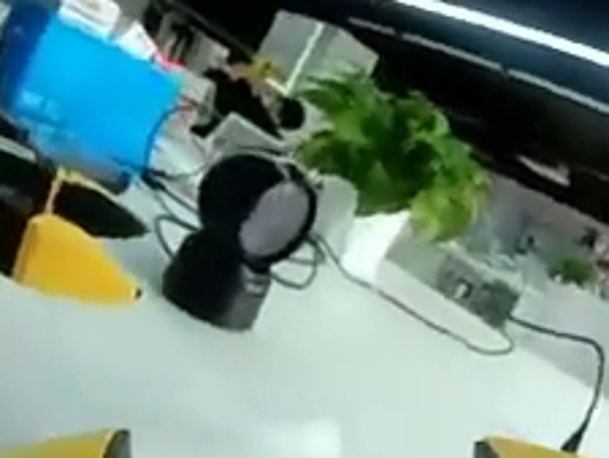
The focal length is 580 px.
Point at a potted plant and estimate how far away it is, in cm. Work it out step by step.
Pixel: (385, 144)
Edges: (346, 73), (418, 228)
Size in the image = sqrt((418 - 346)^2 + (228 - 73)^2) = 171 px
Physical size ≈ 27.6 cm
Depth = focal length * physical size / size in the image = 580 * 27.6 / 171 = 93.6 cm
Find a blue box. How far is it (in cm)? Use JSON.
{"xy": [90, 104], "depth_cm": 64.4}
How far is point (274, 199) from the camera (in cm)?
42.2
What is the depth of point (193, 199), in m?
0.805
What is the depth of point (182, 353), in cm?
34.0
